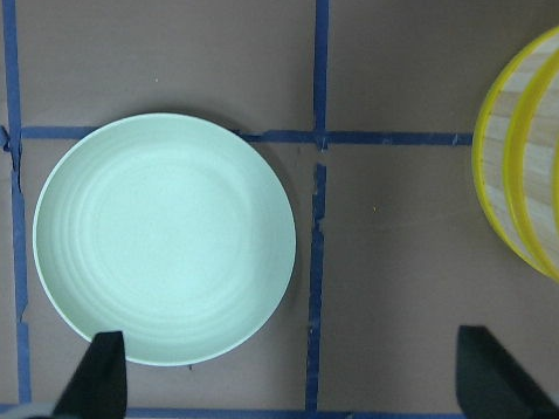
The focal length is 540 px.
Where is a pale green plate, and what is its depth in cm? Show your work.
Pixel: (165, 241)
Opposite edges: (47, 181), (282, 295)
Span in the image = sqrt((282 - 47)**2 + (295 - 181)**2) = 261 px
True span ~ 20.1 cm
Depth = focal length * true span / span in the image = 540 * 20.1 / 261 = 41.6 cm
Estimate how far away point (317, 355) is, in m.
0.457
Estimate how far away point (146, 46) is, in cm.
42.6
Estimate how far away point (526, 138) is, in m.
0.358
